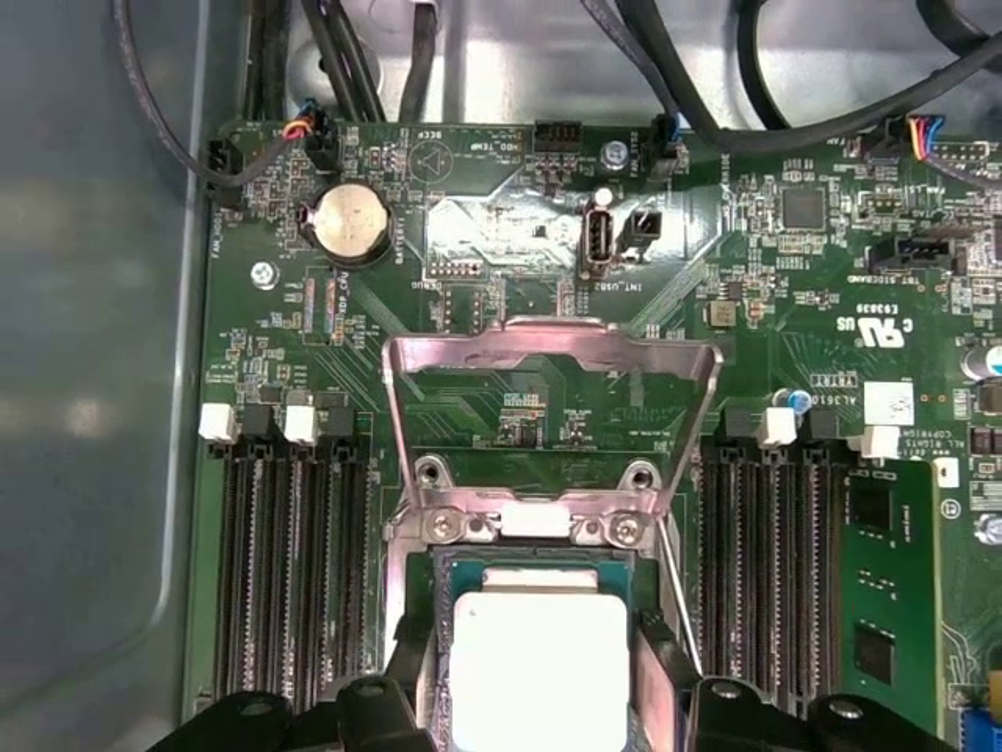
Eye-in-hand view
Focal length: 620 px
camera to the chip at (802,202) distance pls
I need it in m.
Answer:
about 0.169 meters
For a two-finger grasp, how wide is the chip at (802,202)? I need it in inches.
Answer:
about 0.5 inches
